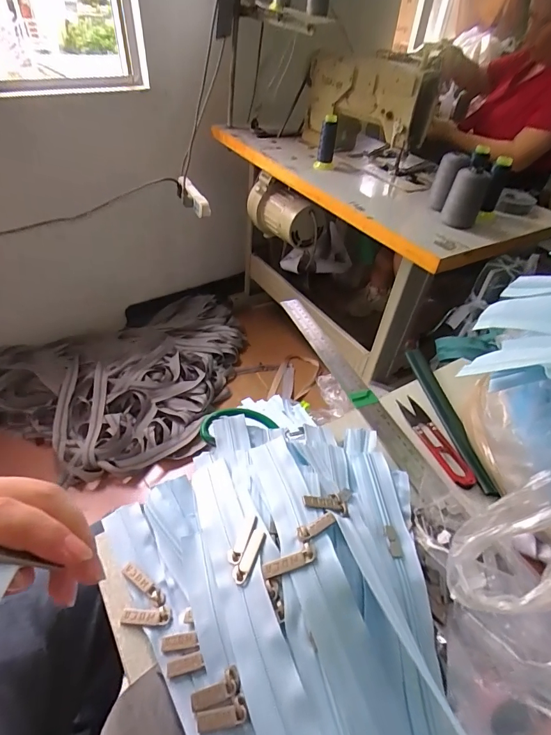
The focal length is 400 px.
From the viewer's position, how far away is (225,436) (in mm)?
401

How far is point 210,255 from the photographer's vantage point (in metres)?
1.599

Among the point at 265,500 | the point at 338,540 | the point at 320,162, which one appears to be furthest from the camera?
the point at 320,162

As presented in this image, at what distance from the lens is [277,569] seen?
0.888 ft

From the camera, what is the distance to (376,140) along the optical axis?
141.1 centimetres

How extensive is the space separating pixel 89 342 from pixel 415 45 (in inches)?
74.00

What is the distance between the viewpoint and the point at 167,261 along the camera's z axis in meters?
1.557

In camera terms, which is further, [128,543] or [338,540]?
[128,543]

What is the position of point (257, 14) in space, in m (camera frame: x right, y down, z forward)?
(-0.053, -1.019, 1.151)

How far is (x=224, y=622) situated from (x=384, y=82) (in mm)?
1212

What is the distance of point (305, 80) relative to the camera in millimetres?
1245

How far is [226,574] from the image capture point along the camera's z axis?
0.282 meters

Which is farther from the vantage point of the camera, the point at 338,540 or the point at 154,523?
the point at 154,523

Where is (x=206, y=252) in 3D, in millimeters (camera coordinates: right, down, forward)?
(-275, -455, 1579)

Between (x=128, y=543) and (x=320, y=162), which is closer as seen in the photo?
(x=128, y=543)

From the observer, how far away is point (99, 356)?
54.10 inches

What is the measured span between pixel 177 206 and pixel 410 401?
3.713 feet

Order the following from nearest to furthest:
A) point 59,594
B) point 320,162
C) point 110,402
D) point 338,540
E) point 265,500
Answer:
point 59,594, point 338,540, point 265,500, point 320,162, point 110,402

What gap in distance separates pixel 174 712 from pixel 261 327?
1.430m

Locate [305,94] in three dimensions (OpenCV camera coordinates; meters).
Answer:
(0.099, -0.891, 1.299)

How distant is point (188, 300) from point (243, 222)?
1.259ft

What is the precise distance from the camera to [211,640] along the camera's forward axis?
26.1cm

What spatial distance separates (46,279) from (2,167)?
0.331 m
